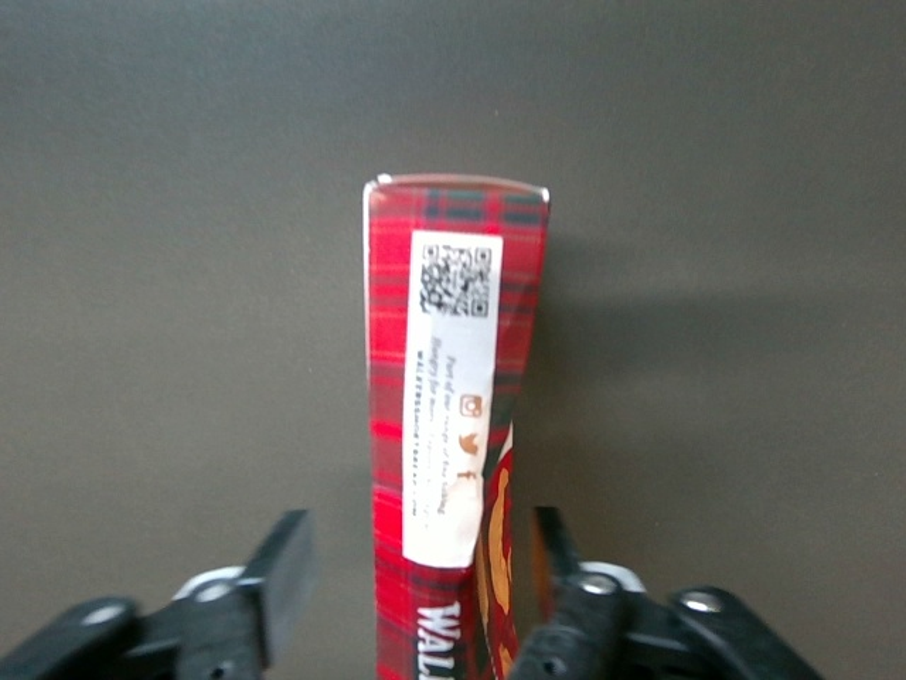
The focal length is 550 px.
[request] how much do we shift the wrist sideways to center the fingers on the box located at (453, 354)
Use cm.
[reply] 1.1 cm right
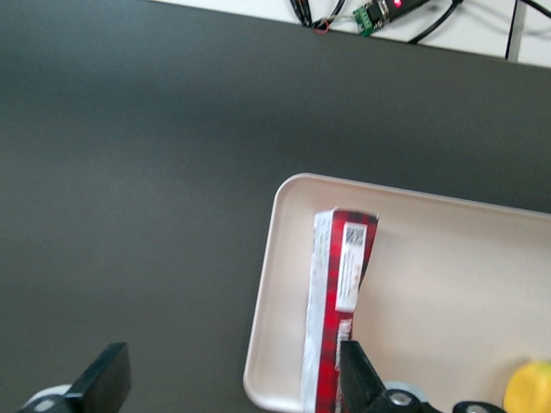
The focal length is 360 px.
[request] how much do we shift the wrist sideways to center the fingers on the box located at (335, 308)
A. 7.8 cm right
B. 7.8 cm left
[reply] A.
